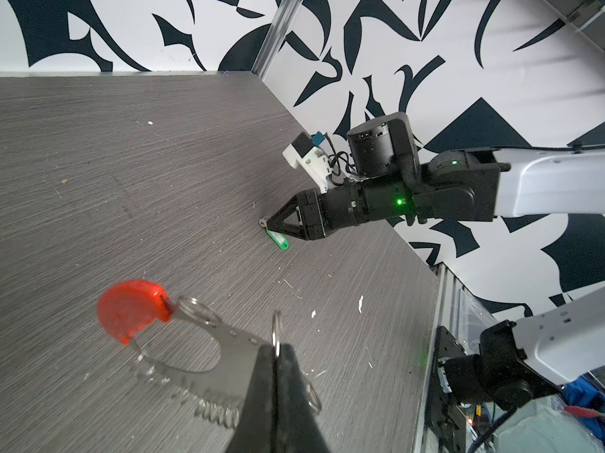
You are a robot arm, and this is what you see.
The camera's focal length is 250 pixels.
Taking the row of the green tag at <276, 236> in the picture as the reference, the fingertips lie below it.
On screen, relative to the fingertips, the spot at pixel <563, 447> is lower.
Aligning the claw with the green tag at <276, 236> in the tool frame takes 1 centimeter to the right and 13 centimeters down.
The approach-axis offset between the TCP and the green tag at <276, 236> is 30 centimeters.
